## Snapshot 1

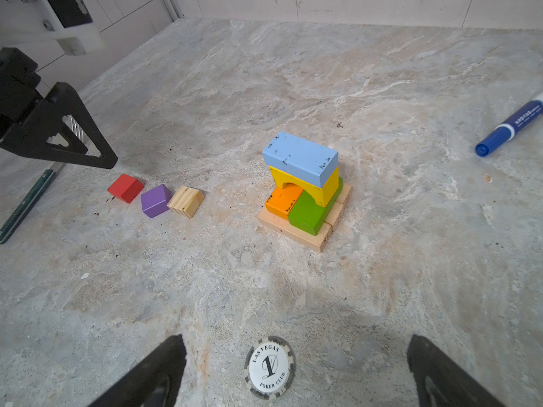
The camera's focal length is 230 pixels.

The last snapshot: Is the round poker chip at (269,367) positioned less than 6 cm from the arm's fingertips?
No.

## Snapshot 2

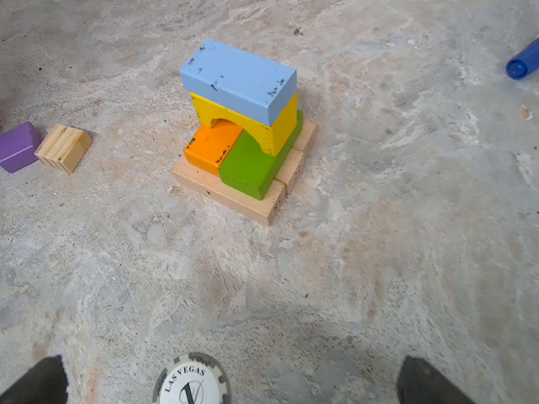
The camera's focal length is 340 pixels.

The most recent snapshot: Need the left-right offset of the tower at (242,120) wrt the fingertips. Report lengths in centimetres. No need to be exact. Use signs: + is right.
+1

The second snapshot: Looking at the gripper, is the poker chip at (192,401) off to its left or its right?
left

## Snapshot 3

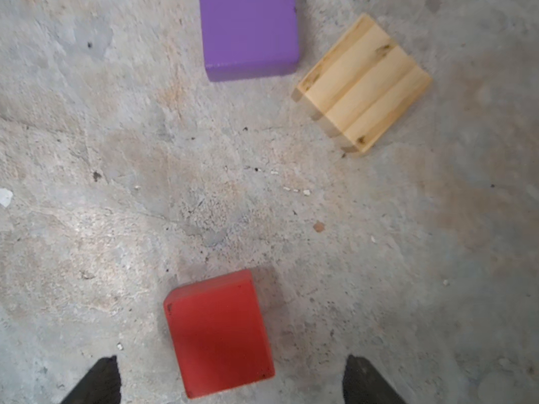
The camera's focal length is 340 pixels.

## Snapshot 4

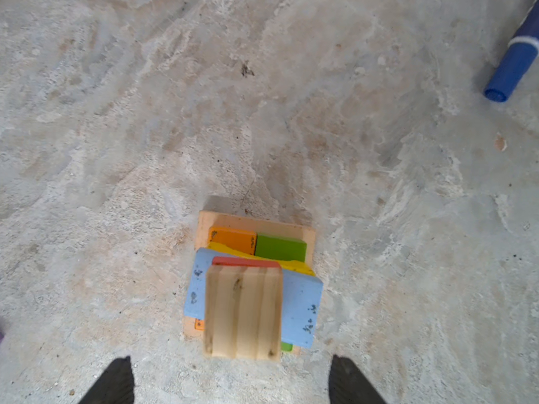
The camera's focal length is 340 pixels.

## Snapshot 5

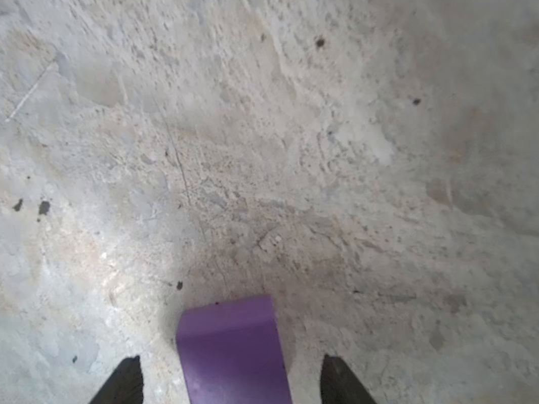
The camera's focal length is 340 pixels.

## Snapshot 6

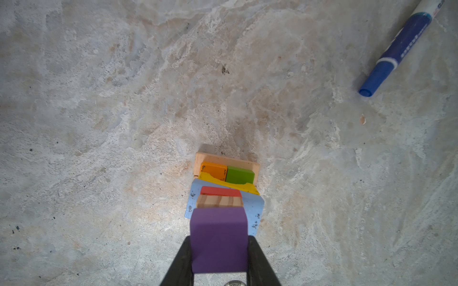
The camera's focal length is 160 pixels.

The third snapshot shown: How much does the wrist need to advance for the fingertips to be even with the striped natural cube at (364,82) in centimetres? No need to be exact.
5

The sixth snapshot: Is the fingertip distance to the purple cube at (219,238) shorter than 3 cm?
Yes.

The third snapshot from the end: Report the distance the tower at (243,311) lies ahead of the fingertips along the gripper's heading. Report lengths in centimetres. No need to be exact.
3

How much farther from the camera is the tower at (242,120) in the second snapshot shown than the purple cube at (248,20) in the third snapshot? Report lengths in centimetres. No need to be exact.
9

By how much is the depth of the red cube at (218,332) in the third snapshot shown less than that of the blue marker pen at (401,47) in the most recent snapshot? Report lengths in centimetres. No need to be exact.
6

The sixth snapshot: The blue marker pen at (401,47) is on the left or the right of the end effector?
right

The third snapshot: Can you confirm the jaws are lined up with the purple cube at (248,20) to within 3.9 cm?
No.

